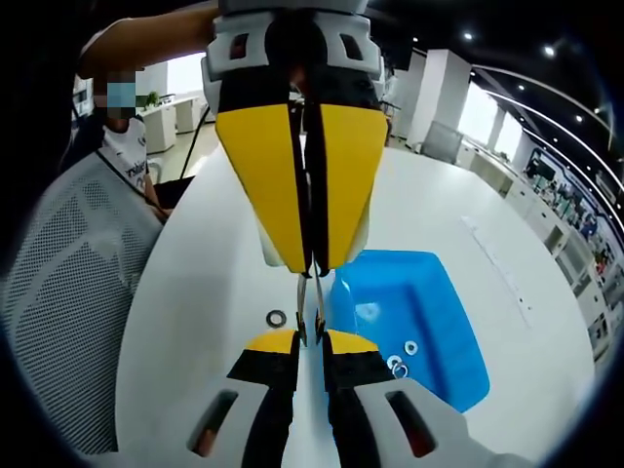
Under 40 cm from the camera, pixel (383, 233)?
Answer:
Yes
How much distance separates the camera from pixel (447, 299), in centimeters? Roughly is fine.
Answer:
Pixel (447, 299) sits about 17 cm away.
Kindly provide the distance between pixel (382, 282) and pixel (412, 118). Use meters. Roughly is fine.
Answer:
Just about 4.58 m.
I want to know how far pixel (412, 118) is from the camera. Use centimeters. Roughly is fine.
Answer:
345 cm.
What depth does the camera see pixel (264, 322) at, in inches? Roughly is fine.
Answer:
Around 7 in.
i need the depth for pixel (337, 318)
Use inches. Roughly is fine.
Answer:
About 7 in from the camera.
